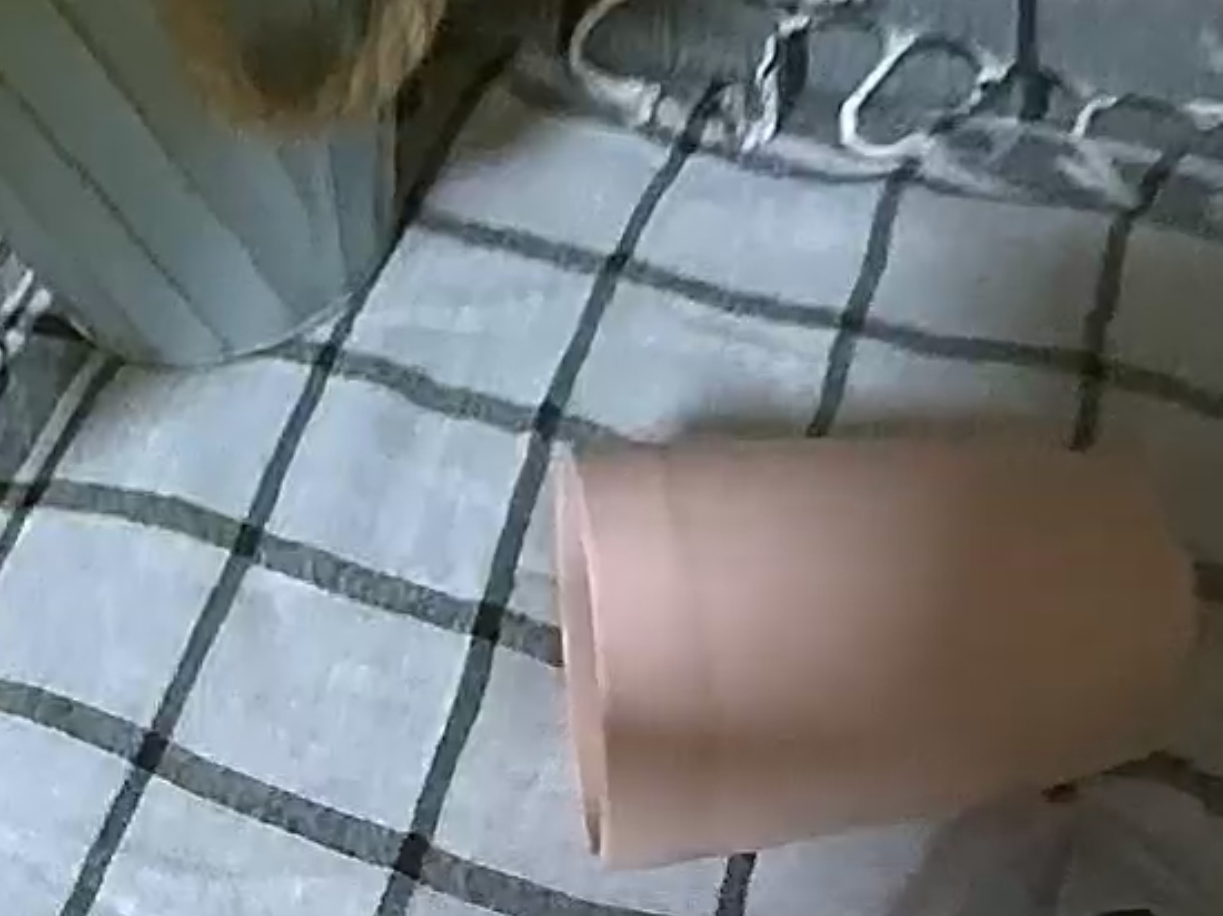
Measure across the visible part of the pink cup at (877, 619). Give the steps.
Real size ≈ 6.7 cm
Opposite edges: (859, 430), (898, 826)
Apparent size = √((898 − 859)² + (826 − 430)²) = 398 px
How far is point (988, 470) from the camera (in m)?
0.222
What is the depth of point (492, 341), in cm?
32.9
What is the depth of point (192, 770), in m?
0.274
